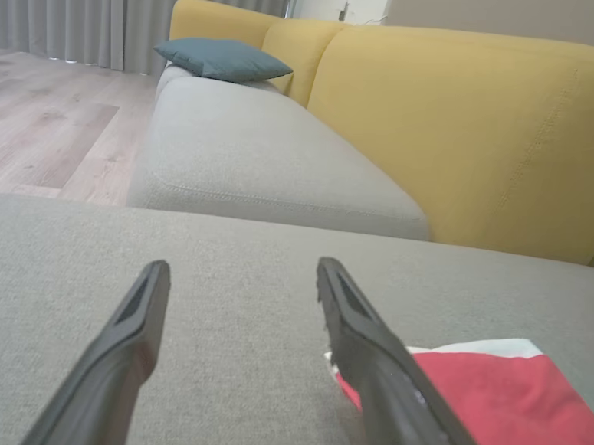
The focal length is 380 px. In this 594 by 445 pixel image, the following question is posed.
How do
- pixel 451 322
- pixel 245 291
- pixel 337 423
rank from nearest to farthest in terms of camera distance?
1. pixel 337 423
2. pixel 245 291
3. pixel 451 322

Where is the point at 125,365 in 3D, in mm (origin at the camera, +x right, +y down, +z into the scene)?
(-34, 28, 68)

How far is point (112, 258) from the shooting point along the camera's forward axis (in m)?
0.305

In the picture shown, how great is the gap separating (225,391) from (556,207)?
0.699 m

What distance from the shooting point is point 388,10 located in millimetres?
1774

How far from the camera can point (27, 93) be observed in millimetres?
1949

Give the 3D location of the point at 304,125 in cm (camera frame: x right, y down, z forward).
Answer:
(1.8, -27.3, 108.1)

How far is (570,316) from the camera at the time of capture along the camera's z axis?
425 mm

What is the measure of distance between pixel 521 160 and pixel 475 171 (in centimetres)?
7.6

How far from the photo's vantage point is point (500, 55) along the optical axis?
756mm

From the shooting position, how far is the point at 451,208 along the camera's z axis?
0.773 m

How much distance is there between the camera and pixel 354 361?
82 millimetres

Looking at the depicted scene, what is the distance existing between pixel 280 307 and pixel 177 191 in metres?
0.348

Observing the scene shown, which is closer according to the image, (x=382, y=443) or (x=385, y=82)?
(x=382, y=443)

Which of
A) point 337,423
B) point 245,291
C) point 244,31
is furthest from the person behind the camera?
point 244,31

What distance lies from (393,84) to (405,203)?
0.423 metres

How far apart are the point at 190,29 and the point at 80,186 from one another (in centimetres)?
182.4

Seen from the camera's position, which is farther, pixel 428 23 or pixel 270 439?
pixel 428 23

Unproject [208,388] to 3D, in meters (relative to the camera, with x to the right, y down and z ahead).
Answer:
(-0.054, 0.101, 0.218)

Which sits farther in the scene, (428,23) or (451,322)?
(428,23)

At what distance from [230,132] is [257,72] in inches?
38.78

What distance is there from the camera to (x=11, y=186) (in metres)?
1.041

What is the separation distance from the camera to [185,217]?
0.427 m
